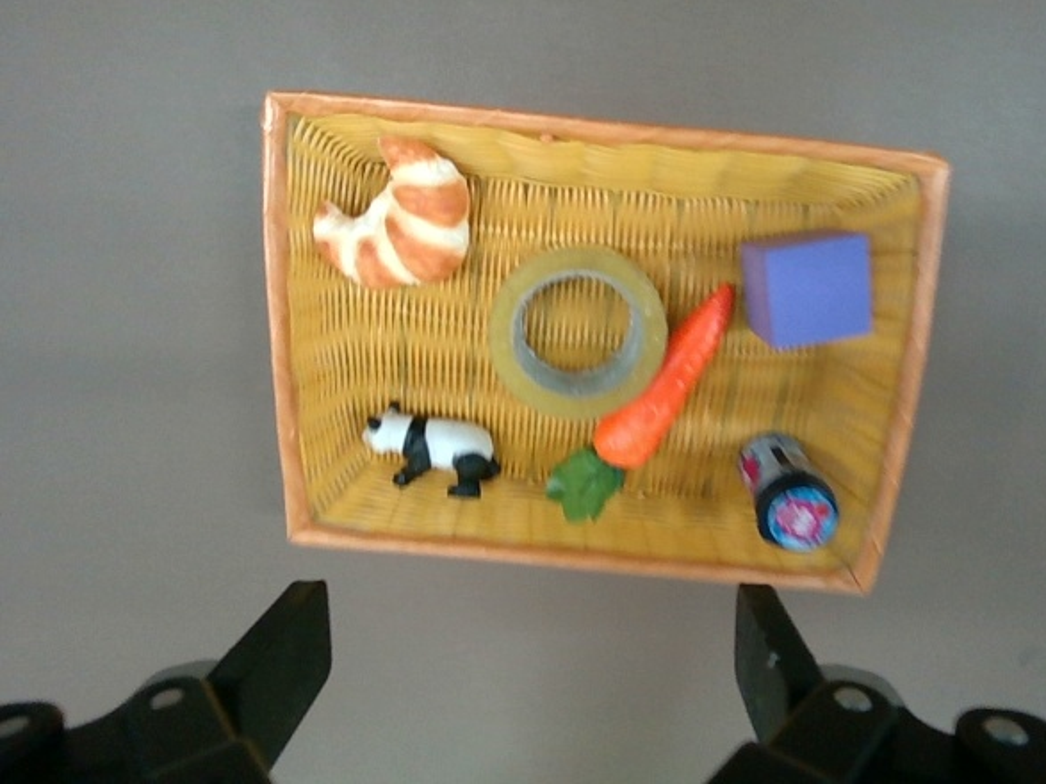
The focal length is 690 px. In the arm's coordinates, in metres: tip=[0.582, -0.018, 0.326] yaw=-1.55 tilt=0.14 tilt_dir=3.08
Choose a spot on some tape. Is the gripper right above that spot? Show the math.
Tape: at (588, 392)
Where the gripper would land: (565, 347)
Offset right in the image ≈ 0.016 m
Offset up in the image ≈ -0.022 m
Image right, in the arm's axes = (cos(yaw), sin(yaw)) = (cos(-1.55), sin(-1.55)) = (0.021, -1.000)
Image up, in the arm's axes = (-sin(yaw), cos(yaw)) = (1.000, 0.021)
Move = offset right * image right + offset up * image up = 0.016 * (0.021, -1.000) + (-0.022) * (1.000, 0.021) = (-0.022, -0.016) m
New position = tip + move = (0.582, -0.018) + (-0.022, -0.016) = (0.560, -0.034) m
Distance to move = sqrt((-0.022)^2 + (-0.016)^2) = 0.027 m
Lined up (within 0.02 m)? 0.027 >= 0.02, so no
